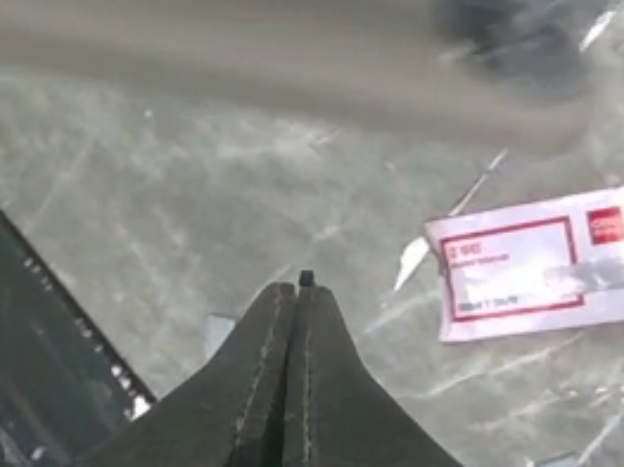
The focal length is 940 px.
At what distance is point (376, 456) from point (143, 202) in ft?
0.98

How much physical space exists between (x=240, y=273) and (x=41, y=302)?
100 millimetres

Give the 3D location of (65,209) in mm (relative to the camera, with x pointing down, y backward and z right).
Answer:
(-10, -391, -103)

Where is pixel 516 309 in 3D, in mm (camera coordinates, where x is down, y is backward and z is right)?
(23, -282, 62)

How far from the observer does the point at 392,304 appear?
0.32 m

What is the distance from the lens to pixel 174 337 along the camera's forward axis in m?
0.36

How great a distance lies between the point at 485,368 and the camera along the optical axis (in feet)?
0.98

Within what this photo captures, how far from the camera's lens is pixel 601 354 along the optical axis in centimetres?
28.0

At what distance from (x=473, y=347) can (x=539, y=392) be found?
0.082 ft

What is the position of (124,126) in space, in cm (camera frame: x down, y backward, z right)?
(-4.3, -37.5, -7.5)

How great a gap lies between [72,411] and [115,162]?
0.10 meters

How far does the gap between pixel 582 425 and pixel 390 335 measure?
0.225 feet

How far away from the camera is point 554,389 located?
288 mm

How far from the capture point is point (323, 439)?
0.09 metres

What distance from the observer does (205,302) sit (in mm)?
354

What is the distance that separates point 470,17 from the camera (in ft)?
0.44

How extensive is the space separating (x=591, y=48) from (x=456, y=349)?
0.10 metres

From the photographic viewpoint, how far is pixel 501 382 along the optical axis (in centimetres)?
29.6
